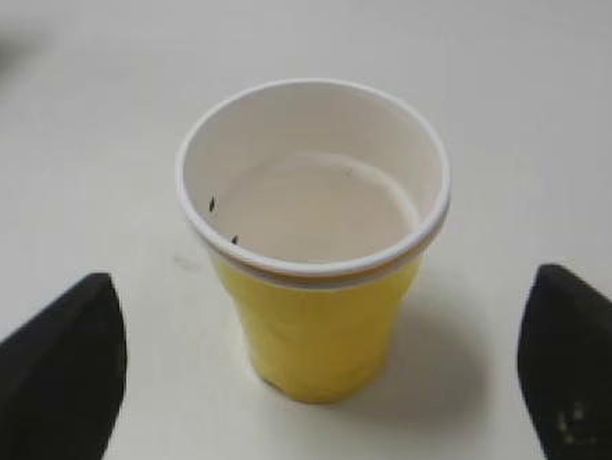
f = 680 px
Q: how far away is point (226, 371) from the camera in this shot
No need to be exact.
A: The depth is 22 cm.
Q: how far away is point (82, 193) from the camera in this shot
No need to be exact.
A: The depth is 28 cm.
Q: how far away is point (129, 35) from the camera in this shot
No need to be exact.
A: The depth is 35 cm.
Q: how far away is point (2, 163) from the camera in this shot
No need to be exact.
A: The depth is 29 cm.
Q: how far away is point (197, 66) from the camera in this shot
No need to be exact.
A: The depth is 33 cm.
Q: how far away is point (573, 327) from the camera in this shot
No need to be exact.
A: The depth is 10 cm.
